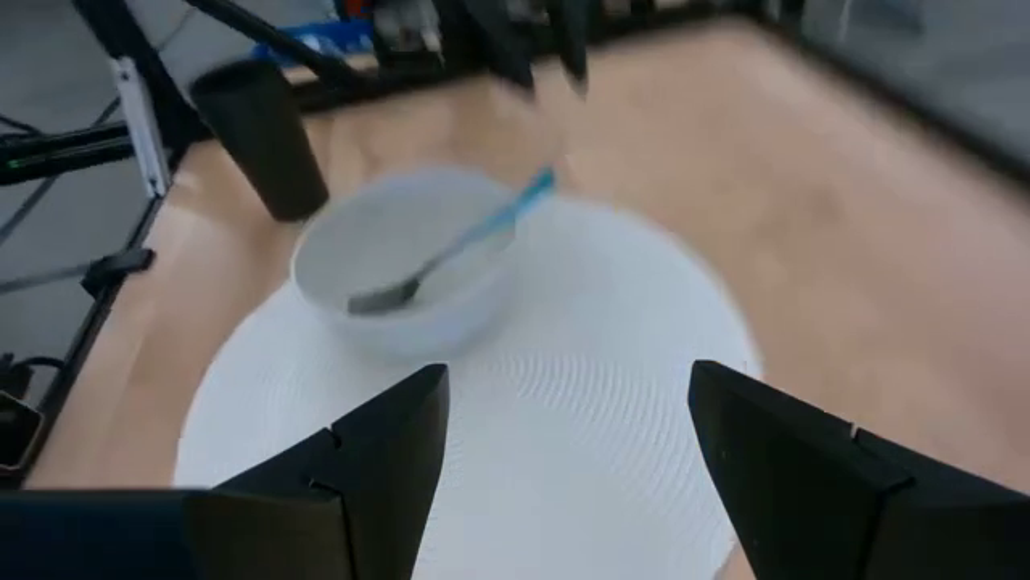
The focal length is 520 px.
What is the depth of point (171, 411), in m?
0.35
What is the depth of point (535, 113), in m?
0.55
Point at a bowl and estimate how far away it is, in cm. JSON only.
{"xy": [380, 231], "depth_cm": 39.2}
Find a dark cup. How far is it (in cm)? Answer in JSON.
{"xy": [242, 94], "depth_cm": 39.8}
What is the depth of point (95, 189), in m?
0.59
